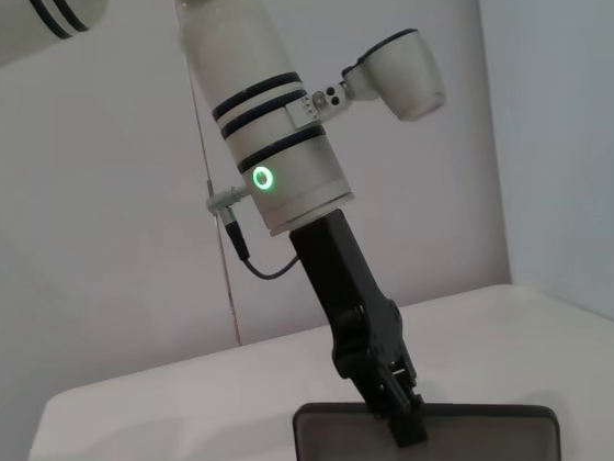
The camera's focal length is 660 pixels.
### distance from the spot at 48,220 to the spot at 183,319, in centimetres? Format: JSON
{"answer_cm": 19.8}

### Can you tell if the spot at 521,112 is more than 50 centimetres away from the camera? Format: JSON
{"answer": true}

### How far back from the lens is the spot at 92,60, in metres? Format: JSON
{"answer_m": 0.753}

